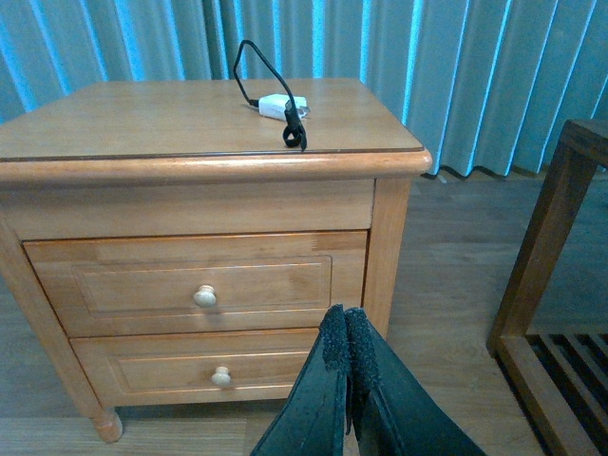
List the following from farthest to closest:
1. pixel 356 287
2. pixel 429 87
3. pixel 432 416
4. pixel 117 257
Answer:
pixel 429 87
pixel 356 287
pixel 117 257
pixel 432 416

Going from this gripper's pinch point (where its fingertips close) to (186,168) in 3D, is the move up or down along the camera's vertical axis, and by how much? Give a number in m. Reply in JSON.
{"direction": "up", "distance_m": 0.084}

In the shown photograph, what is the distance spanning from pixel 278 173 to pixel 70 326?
1.133ft

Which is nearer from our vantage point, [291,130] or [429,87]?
[291,130]

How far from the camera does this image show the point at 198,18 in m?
1.157

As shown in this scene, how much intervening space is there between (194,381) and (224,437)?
15.9 cm

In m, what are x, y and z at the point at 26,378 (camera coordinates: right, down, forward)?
(-0.552, 0.290, 0.743)

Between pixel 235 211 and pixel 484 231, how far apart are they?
1064 mm

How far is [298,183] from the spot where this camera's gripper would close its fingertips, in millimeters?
300

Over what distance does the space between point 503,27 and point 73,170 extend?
1457 mm

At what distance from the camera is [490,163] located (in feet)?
5.260

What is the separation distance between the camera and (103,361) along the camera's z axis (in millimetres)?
519

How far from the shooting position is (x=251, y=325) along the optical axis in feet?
1.631

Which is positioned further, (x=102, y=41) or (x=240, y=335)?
(x=102, y=41)

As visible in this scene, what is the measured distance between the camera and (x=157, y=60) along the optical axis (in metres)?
1.218

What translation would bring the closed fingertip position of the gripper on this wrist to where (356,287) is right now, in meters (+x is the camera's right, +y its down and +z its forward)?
(0.057, 0.046, 0.372)

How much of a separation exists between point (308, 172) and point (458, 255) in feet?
2.873

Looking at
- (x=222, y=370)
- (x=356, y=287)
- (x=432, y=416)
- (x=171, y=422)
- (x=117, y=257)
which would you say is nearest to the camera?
(x=432, y=416)

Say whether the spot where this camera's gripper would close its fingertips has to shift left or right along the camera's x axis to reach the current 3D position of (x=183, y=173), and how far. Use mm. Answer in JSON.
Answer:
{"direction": "left", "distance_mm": 125}

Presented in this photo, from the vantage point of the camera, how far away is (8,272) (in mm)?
430

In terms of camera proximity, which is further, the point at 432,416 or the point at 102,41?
the point at 102,41

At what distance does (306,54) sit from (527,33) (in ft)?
2.519

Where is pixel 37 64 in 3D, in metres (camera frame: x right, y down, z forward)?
(-0.854, -0.540, 1.198)

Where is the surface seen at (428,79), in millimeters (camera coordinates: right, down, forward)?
(464, -573, 1402)

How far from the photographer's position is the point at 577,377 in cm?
66.2

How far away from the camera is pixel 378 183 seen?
395 mm

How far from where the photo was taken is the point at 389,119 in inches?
18.61
